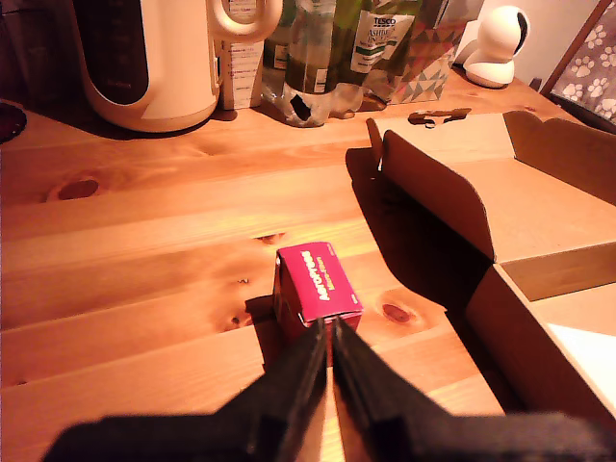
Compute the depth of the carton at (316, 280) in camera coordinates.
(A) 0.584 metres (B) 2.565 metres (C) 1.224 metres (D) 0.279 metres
(D)

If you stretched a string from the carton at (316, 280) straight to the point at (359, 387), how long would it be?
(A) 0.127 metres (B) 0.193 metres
(B)

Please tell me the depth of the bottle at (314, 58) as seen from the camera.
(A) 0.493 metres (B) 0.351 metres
(A)

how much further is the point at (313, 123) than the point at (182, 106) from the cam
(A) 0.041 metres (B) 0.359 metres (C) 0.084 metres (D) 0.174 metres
(C)

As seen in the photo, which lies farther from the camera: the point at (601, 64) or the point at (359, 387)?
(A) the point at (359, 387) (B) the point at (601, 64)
(B)

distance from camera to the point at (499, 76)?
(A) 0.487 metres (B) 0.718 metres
(B)

